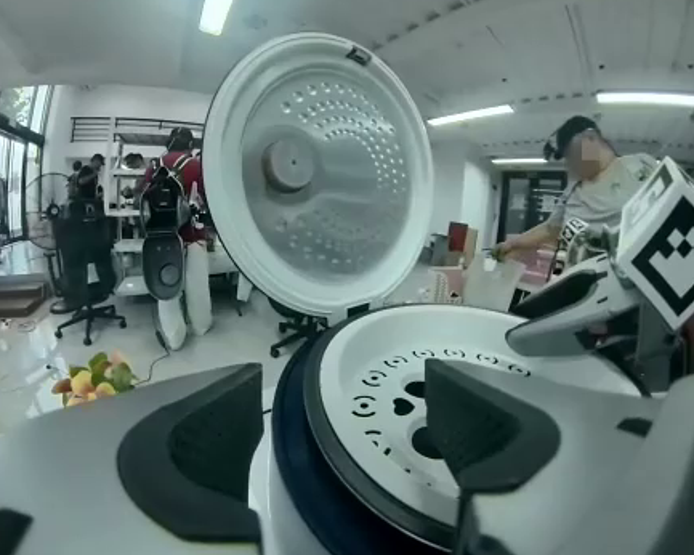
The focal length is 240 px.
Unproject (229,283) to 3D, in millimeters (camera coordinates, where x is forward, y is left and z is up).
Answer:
(2406, 1229, -76)

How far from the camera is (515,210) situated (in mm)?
5276

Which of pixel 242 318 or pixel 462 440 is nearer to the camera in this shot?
pixel 462 440

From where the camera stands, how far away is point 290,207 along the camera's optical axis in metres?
0.190

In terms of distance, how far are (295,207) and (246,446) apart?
16.7 centimetres

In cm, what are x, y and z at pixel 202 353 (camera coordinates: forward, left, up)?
(168.7, 110.3, -60.8)

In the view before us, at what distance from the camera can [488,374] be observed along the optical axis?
71 millimetres

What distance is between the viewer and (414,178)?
0.939 ft

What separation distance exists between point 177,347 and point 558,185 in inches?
299.75

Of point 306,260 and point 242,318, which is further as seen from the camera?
point 242,318

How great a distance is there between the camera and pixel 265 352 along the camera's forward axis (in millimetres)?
1839

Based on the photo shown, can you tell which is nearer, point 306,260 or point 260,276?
point 260,276

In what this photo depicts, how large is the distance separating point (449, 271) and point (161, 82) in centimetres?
388.5

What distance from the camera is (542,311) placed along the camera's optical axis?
0.210 m

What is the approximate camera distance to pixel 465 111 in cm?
256.7

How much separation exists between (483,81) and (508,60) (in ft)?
1.816

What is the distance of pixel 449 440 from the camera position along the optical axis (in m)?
0.075

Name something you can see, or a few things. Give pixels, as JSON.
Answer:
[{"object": "tray", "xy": [391, 371]}]
